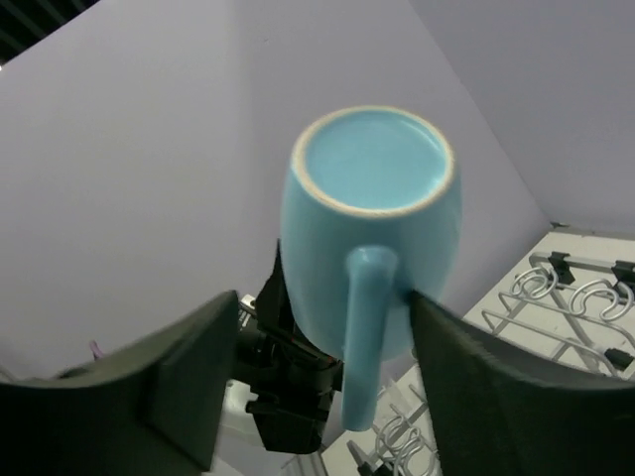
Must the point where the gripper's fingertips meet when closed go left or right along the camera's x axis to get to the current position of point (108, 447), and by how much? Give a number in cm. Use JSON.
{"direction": "left", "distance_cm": 3.3}

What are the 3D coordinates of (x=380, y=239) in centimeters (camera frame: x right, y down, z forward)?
(1.7, -0.1, 12.4)

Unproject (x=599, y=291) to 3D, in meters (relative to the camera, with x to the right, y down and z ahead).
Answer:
(0.244, 0.042, 0.342)

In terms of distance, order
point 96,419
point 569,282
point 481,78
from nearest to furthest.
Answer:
1. point 96,419
2. point 569,282
3. point 481,78

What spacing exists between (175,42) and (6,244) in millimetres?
475

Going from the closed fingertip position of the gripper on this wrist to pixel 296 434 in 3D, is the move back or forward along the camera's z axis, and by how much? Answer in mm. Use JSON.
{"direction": "forward", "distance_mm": 199}

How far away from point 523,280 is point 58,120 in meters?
0.78

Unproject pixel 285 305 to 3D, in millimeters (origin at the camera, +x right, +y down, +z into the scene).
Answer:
(-28, 43, 273)

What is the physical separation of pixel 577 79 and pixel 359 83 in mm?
380

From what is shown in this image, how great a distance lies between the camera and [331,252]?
13.2 centimetres

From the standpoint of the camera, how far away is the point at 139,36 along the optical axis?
697 millimetres

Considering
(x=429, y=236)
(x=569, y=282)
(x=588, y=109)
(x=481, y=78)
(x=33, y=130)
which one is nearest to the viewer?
(x=429, y=236)

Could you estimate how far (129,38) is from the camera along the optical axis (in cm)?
69.4

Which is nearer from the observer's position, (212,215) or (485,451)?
(485,451)

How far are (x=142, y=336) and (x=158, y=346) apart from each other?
2.469 ft

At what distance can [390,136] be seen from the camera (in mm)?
141

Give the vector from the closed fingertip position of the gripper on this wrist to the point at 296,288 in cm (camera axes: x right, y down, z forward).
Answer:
(-1.0, 0.0, 0.9)

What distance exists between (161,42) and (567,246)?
892 mm

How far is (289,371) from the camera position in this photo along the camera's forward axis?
335 millimetres

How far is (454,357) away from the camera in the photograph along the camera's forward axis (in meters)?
0.09

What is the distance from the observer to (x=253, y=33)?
737mm

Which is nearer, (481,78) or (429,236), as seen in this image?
(429,236)

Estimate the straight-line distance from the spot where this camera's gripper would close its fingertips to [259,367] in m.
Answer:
0.22

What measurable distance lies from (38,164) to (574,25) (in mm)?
893

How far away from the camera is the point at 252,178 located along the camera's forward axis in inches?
30.13

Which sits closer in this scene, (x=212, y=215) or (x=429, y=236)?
(x=429, y=236)

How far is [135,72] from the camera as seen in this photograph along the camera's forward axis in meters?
0.70
